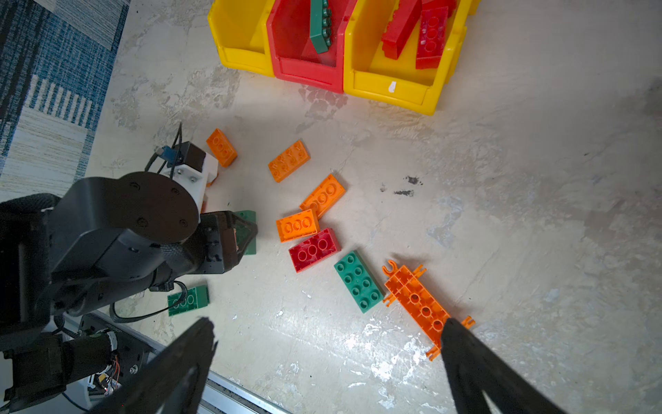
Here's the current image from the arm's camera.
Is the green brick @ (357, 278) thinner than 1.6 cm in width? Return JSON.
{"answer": false}

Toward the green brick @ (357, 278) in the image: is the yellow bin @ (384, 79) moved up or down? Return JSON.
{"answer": "down"}

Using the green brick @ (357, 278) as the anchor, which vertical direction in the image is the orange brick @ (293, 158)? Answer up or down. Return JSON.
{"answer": "up"}

